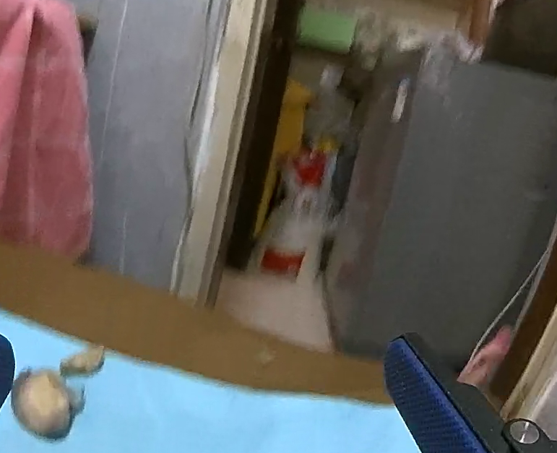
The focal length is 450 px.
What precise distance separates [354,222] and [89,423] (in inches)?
46.81

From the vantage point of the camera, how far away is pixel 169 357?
25.6 cm

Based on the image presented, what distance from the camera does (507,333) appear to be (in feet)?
3.425

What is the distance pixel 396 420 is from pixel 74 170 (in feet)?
1.703

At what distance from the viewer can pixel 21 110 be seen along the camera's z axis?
1.459 ft

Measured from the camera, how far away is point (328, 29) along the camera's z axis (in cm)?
162.4

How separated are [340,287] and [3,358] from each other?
4.117 ft

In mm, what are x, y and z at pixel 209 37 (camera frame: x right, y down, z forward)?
(-96, -280, 613)

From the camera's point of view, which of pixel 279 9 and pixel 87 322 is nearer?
pixel 87 322

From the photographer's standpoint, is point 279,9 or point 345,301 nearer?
point 345,301

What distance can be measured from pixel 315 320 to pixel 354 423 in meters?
1.186

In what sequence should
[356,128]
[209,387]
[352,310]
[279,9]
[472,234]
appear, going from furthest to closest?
[356,128]
[279,9]
[352,310]
[472,234]
[209,387]

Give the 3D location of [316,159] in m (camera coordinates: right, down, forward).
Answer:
(0.139, -0.235, 1.563)

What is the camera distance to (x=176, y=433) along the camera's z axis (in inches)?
8.14

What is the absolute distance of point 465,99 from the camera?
944mm

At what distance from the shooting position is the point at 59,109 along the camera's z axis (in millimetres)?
510

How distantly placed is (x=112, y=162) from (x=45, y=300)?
1.450 ft

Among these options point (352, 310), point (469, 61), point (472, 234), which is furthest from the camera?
point (352, 310)

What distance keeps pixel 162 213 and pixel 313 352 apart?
18.30 inches

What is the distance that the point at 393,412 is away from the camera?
23.5 centimetres

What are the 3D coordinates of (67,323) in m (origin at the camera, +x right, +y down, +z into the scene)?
(-0.133, 0.064, 0.257)

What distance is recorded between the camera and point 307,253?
1637 mm

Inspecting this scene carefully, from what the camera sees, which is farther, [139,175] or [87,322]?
[139,175]
